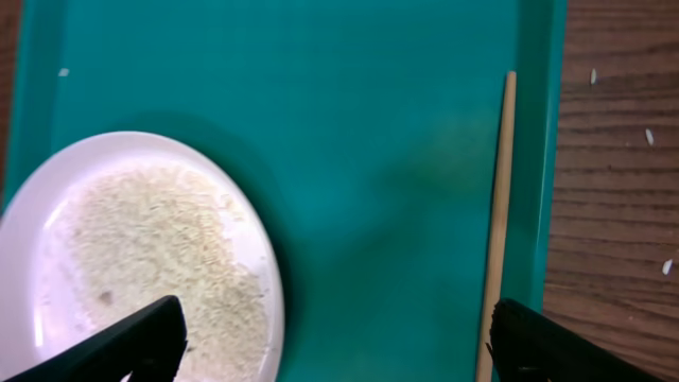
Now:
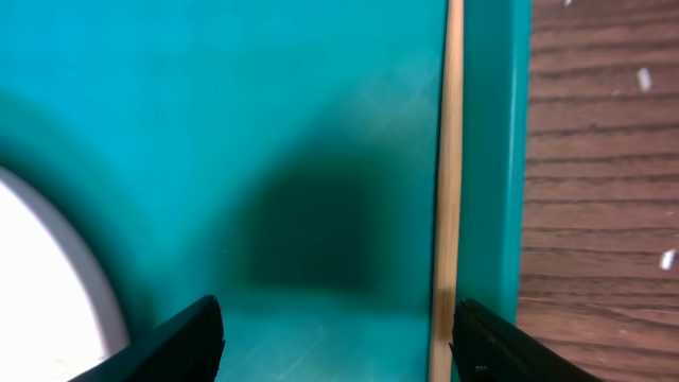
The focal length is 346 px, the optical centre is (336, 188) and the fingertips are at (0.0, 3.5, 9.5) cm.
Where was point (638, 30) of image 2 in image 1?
[645, 102]
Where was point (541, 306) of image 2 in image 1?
[566, 292]
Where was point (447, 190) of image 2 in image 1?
[499, 206]
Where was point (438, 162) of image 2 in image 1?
[494, 188]
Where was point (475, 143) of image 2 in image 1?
[519, 174]
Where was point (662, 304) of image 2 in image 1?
[663, 300]
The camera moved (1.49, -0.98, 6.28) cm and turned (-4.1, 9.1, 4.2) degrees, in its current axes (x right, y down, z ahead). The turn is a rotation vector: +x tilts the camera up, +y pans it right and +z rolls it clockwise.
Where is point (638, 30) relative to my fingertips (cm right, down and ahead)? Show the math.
In image 1: (645, 102)
Lens distortion: small
Without the rotation = (645, 102) rotated by (4.1, -9.1, -4.2) degrees = (556, 68)
Shift in x = 556 − 638 = -82 px
Pixels from centre = 556 − 336 = 220 px
Depth = (focal length × move right − pixels from centre × move ahead) ÷ shift = (346 × 1.49 − 220 × 6.28) ÷ (-82) = (515.54 − 1381.6) ÷ (-82) = -866.06 ÷ (-82) = 10.6 cm
Right of the camera ≈ 9.4 cm
Down from the camera ≈ -4.9 cm
Offset = (right, down, depth) − fingertips = (9.4, -4.9, 10.6) − (0.0, 3.5, 9.5) = (9.4, -8.4, 1.1) cm
Between the fingers? no
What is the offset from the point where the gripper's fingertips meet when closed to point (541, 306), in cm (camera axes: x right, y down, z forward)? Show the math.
In image 1: (566, 292)
Lens distortion: small
Without the rotation = (566, 292) rotated by (4.1, -9.1, -4.2) degrees = (496, 245)
Shift in y = 245 − 306 = -61 px
Pixels from centre = 245 − 188 = 57 px
Depth = (focal length × move down − pixels from centre × move ahead) ÷ shift = (346 × (-0.98) − 57 × 6.28) ÷ (-61) = (-339.08 − 357.96) ÷ (-61) = -697.04 ÷ (-61) = 11.4 cm
Right of the camera = (x − centre x) × depth ÷ focal length = (541 − 336) × 11.4 ÷ 346 = 6.8 cm
Down from the camera = (y − centre y) × depth ÷ focal length = (306 − 188) × 11.4 ÷ 346 = 3.9 cm
Offset = (right, down, depth) − fingertips = (6.8, 3.9, 11.4) − (0.0, 3.5, 9.5) = (6.8, 0.4, 1.9) cm
Between the fingers? no
